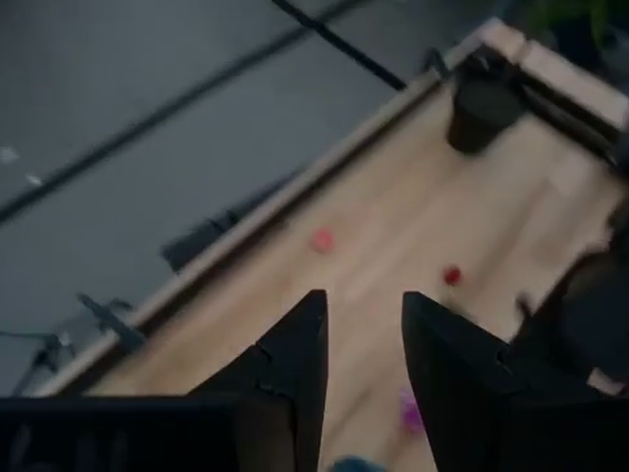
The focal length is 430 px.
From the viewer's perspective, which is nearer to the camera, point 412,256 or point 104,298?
point 412,256

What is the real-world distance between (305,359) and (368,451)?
49.1 cm

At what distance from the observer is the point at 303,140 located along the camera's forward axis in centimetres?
184.3

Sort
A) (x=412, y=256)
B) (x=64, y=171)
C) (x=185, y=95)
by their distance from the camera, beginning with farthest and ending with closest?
(x=185, y=95) > (x=64, y=171) > (x=412, y=256)

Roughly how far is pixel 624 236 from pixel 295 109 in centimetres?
179.0

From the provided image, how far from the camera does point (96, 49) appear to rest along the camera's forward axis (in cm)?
200.3

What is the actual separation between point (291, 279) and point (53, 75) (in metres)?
1.887

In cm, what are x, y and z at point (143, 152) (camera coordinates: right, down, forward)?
(-69.2, -33.7, 173.7)

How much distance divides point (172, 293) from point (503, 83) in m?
0.612

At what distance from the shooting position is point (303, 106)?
1942 mm

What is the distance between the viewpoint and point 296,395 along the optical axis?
61mm

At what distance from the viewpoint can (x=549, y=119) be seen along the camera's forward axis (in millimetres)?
783

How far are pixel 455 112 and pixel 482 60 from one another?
0.627ft

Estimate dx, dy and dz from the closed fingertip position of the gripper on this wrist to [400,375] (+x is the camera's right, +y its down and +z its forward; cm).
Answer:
(9.7, 15.9, 43.0)

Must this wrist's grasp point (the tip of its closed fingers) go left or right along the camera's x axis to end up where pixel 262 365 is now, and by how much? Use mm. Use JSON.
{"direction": "left", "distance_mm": 21}

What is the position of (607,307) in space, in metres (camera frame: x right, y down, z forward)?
(0.162, 0.040, 0.228)

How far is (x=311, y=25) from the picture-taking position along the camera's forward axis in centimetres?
225.1

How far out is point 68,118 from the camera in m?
1.788

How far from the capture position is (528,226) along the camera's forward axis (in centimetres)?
66.6

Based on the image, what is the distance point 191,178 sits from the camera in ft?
5.564

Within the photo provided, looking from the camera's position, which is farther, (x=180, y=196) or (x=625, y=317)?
(x=180, y=196)

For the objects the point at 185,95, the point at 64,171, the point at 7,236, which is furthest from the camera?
the point at 185,95

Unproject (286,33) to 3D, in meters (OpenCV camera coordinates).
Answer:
(-0.144, -1.041, 2.189)

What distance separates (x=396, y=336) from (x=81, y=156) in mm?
1600

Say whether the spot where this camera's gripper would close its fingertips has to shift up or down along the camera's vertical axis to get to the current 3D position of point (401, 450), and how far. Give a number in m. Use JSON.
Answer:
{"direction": "down", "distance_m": 0.235}

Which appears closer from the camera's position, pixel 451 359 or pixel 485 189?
pixel 451 359

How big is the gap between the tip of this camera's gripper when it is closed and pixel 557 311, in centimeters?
24.3
